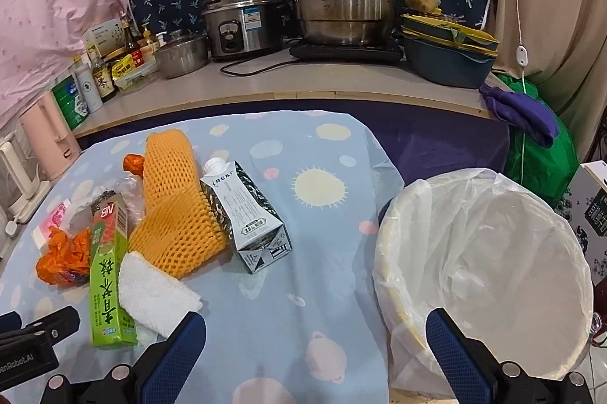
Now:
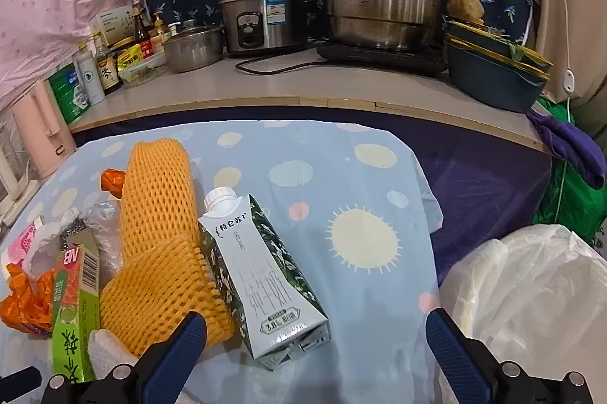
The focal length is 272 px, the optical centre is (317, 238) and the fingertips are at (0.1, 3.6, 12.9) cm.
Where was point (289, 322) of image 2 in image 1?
[259, 226]
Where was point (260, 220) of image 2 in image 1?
[242, 174]
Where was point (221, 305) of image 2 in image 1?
[217, 226]
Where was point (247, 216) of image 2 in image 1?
[233, 172]
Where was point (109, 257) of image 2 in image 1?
[134, 213]
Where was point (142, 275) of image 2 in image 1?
[164, 213]
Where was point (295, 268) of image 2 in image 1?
[263, 198]
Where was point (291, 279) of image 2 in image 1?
[261, 204]
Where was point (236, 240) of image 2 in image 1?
[226, 187]
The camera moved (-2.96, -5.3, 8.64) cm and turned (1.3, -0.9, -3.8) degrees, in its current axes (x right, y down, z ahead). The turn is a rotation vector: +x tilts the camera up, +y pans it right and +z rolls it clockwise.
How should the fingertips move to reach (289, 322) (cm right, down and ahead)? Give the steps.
Same point in image 1: (259, 226)
Lens distortion: small
Corrected for the turn = (259, 226) rotated by (-1.3, 0.9, 3.8) degrees = (264, 229)
Shift in y = 229 - 322 = -93 px
Pixels from centre = 229 - 238 = -9 px
Depth = (focal length * move down - pixels from centre * move ahead) / shift = (272 * (-5.3) - (-9) * 8.64) / (-93) = (-1441.6 - (-77.76)) / (-93) = -1363.84 / (-93) = 14.7 cm
Right of the camera ≈ -1.5 cm
Down from the camera ≈ 4.7 cm
Offset = (right, down, depth) - fingertips = (-1.5, 4.7, 14.7) - (0.1, 3.6, 12.9) = (-1.6, 1.1, 1.8) cm
Between the fingers? maybe
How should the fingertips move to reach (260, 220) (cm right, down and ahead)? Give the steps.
Same point in image 1: (242, 174)
Lens distortion: too large to triangulate
Depth ≈ 18.5 cm
Right of the camera = (x - centre x) * depth / focal length = (260 - 317) * 18.5 / 272 = -3.9 cm
Down from the camera = (y - centre y) * depth / focal length = (220 - 238) * 18.5 / 272 = -1.2 cm
Offset = (right, down, depth) - fingertips = (-3.9, -1.2, 18.5) - (0.1, 3.6, 12.9) = (-4.0, -4.8, 5.6) cm
Between the fingers? no
